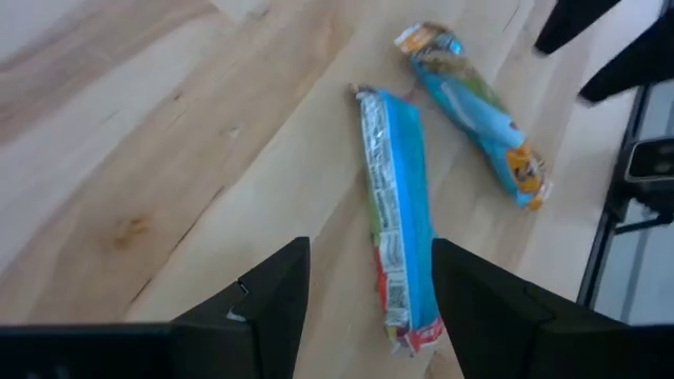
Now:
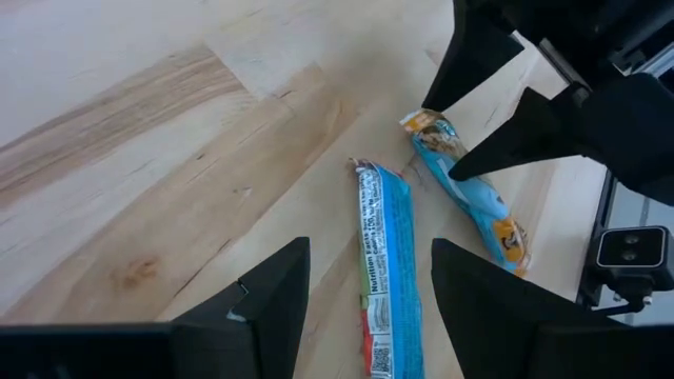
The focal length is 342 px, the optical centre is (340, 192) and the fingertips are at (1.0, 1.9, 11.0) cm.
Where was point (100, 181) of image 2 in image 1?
[66, 136]
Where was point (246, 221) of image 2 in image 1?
[240, 165]
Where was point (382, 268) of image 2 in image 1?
[393, 203]
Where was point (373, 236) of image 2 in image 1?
[380, 169]
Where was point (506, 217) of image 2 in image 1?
[520, 145]
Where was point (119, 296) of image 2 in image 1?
[112, 257]
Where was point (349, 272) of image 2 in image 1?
[358, 209]
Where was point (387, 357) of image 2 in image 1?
[402, 294]
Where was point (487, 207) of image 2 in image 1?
[498, 136]
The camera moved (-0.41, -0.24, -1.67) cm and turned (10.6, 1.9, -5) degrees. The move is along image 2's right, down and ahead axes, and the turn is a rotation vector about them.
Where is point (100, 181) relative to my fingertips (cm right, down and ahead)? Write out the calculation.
In image 1: (66, 136)
Lens distortion: small
Corrected for the turn = (66, 136) rotated by (-10.6, -1.9, 5) degrees = (56, 175)
Disparity in x = 56 − 100 = -44 px
Pixels from centre = 56 − 340 = -284 px
Depth = (focal length × move right − pixels from centre × move ahead) ÷ disparity = (342 × (-0.41) − (-284) × (-1.67)) ÷ (-44) = (-140.22 − 474.28) ÷ (-44) = -614.5 ÷ (-44) = 14.0 cm
Right of the camera = (x − centre x) × depth ÷ focal length = (100 − 340) × 14.0 ÷ 342 = -9.8 cm
Down from the camera = (y − centre y) × depth ÷ focal length = (181 − 192) × 14.0 ÷ 342 = -0.5 cm
Offset = (right, down, depth) − fingertips = (-9.8, -0.5, 14.0) − (1.0, 1.9, 11.0) = (-10.8, -2.4, 3.0) cm
Would closing now pinch that exact spot? no
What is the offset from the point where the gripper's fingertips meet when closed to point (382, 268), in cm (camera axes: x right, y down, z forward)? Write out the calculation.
In image 1: (393, 203)
Lens distortion: small
Corrected for the turn = (393, 203) rotated by (-10.6, -1.9, 5) degrees = (379, 271)
Disparity in x = 379 − 382 = -3 px, too small to triangulate
Depth ≈ 16.8 cm
Right of the camera = (x − centre x) × depth ÷ focal length = (382 − 340) × 16.8 ÷ 342 = 2.1 cm
Down from the camera = (y − centre y) × depth ÷ focal length = (268 − 192) × 16.8 ÷ 342 = 3.7 cm
Offset = (right, down, depth) − fingertips = (2.1, 3.7, 16.8) − (1.0, 1.9, 11.0) = (1.1, 1.8, 5.8) cm
Would closing now pinch that exact spot? no
